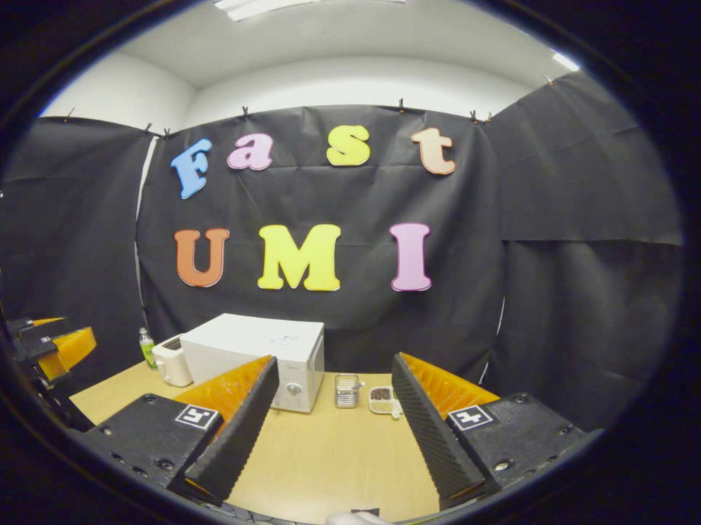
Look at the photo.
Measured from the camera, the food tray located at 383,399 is 25.0 inches away.
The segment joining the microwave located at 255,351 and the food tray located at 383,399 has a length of 17.6 inches.
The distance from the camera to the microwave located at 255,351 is 21.9 inches.
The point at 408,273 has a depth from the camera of 36.5 inches.
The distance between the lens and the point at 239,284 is 36.1 inches.
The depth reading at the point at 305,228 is 37.2 inches.
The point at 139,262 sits 31.7 inches from the camera.
